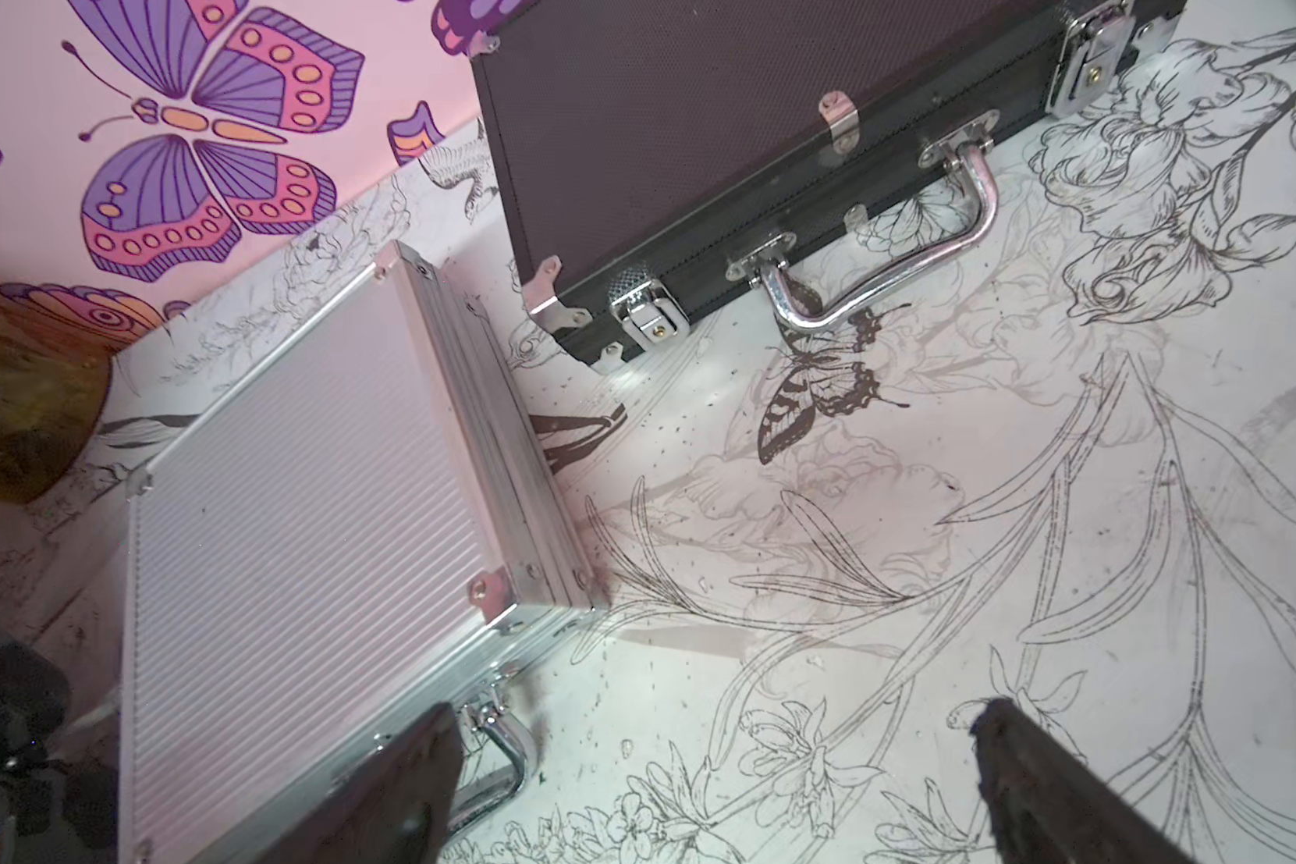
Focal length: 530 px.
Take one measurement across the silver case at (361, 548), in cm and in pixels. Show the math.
Real size ~ 22.5 cm
Edges: (126, 627), (552, 484)
Apparent size = sqrt((552 - 126)**2 + (627 - 484)**2) = 449 px
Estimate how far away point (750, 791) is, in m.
0.200
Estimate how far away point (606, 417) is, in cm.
27.6
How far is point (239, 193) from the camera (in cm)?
43.6
